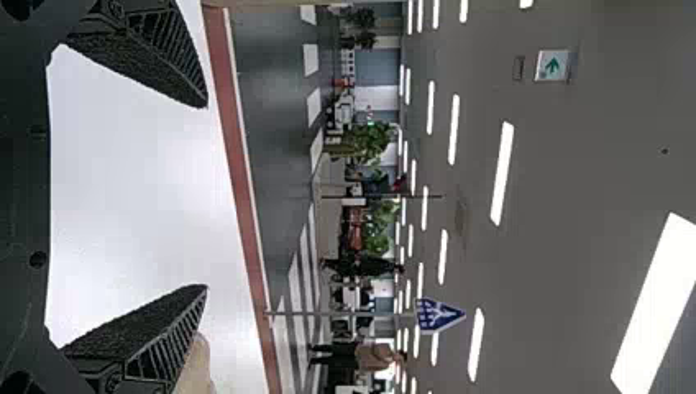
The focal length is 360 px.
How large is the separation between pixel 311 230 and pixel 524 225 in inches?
153.51

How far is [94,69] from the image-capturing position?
1.080ft

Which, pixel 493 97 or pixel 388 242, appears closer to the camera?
pixel 493 97

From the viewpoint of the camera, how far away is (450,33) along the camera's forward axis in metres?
6.71

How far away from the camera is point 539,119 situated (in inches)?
132.57

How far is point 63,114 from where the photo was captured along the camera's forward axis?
0.969 ft

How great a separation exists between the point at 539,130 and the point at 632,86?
120.4 cm

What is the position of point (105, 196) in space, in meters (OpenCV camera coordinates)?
(-0.235, 0.001, 0.342)

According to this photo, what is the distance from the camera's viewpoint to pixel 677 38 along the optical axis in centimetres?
186.2

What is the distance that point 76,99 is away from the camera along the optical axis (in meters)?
0.31

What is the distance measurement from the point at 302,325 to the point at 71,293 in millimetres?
5747

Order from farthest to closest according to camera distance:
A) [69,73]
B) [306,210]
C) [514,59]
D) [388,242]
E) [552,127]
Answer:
1. [388,242]
2. [306,210]
3. [514,59]
4. [552,127]
5. [69,73]

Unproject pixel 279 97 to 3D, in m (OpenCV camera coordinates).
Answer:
(-0.874, -1.253, 4.548)

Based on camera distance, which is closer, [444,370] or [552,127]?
[552,127]

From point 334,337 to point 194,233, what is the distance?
357.46 inches

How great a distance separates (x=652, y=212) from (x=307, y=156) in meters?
5.19

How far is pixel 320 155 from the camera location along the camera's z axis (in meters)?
8.31

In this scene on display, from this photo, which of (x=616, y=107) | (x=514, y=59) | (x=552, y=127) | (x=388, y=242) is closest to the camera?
(x=616, y=107)

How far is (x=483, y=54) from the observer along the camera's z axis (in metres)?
4.94

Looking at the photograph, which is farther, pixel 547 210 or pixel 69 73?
pixel 547 210

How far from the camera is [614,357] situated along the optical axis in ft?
7.75

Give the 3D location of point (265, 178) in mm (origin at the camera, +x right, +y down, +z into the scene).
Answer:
(-901, -188, 3860)

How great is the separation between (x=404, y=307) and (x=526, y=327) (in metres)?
7.68
